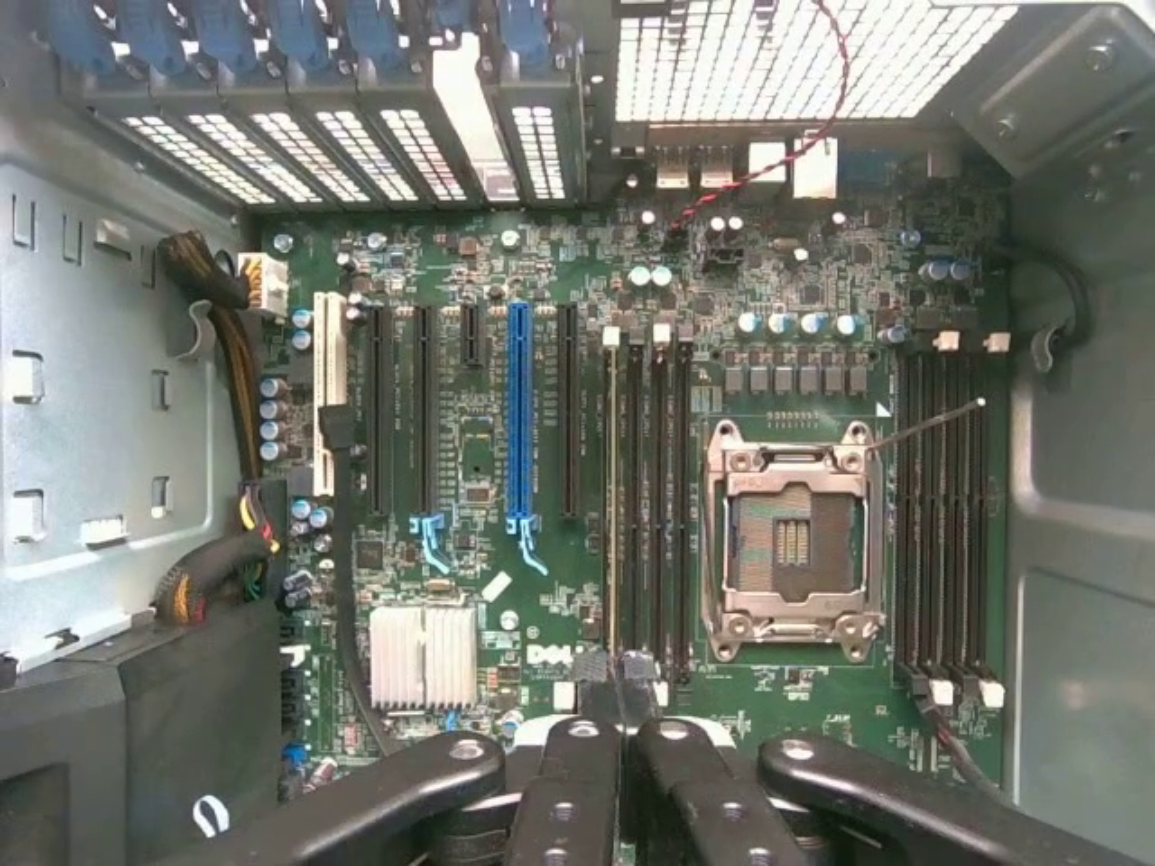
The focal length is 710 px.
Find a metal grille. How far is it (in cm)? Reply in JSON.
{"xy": [719, 62], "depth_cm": 22.3}
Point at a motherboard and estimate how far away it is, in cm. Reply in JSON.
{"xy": [632, 415], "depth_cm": 30.4}
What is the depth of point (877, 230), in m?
0.302
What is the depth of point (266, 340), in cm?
31.2
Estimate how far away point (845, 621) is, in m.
0.297
